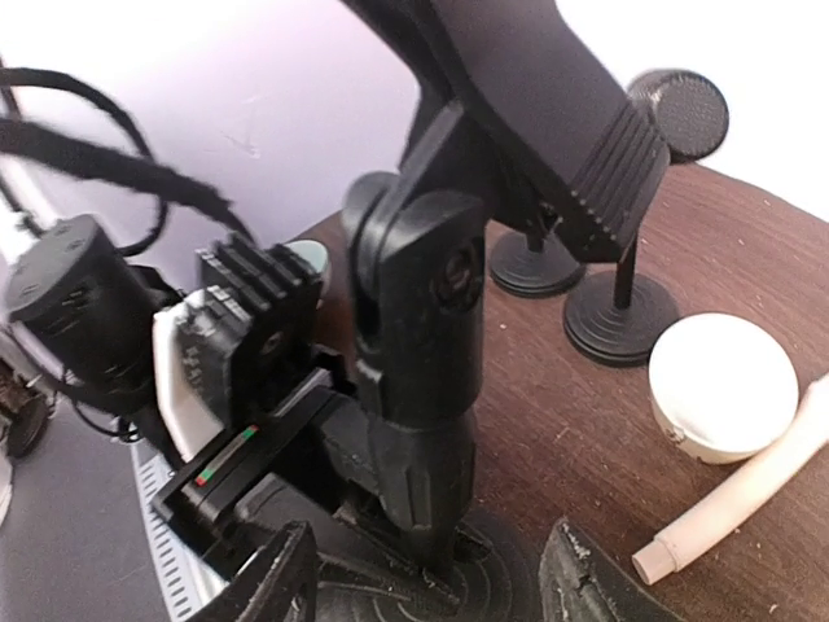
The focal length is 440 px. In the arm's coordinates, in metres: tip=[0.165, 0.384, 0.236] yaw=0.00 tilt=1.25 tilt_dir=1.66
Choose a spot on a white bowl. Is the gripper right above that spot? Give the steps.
White bowl: pixel (723, 381)
Going straight down, the gripper lands at: (472, 588)
Offset right in the image ≈ 0.195 m
Offset up in the image ≈ 0.143 m
Image right, in the arm's axes = (cos(yaw), sin(yaw)) = (cos(0.00), sin(0.00)) = (1.000, 0.000)
Image up, in the arm's axes = (-sin(yaw), cos(yaw)) = (0.000, 1.000)
Move = offset right × image right + offset up × image up = 0.195 × (1.000, 0.000) + 0.143 × (0.000, 1.000) = (0.195, 0.143) m
Goal = tip + move = (0.165, 0.384) + (0.195, 0.143) = (0.360, 0.527) m
Distance to move = √(0.195² + 0.143²) = 0.242 m
Lined up (within 0.02 m)? 0.242 ≥ 0.02, so no
